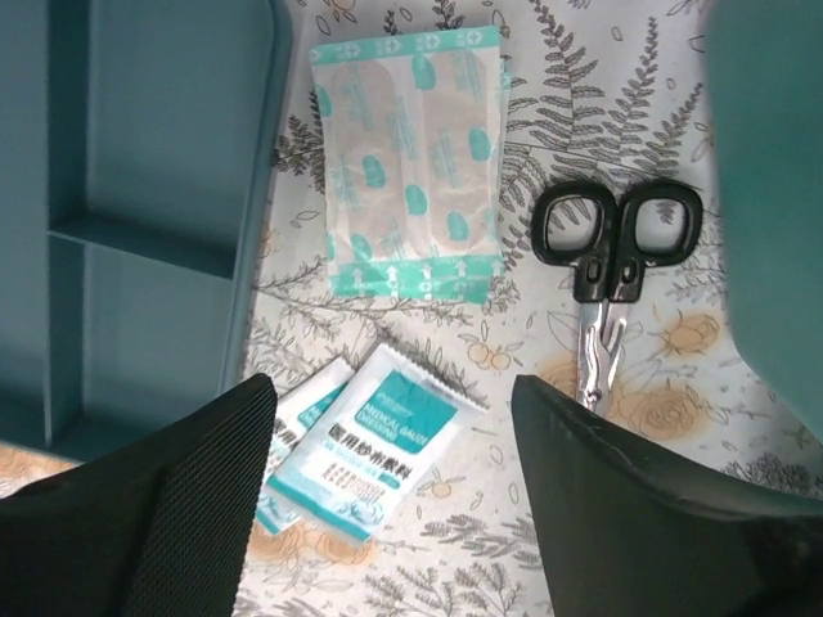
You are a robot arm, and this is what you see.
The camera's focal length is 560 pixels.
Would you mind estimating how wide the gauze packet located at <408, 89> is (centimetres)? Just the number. 6.4
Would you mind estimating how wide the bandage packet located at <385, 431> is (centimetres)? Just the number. 5.6
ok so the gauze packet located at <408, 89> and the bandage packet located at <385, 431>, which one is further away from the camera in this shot bandage packet
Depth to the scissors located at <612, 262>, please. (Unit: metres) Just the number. 0.214
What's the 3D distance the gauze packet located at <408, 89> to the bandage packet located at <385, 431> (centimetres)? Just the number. 14.3
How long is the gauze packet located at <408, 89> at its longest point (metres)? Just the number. 0.097
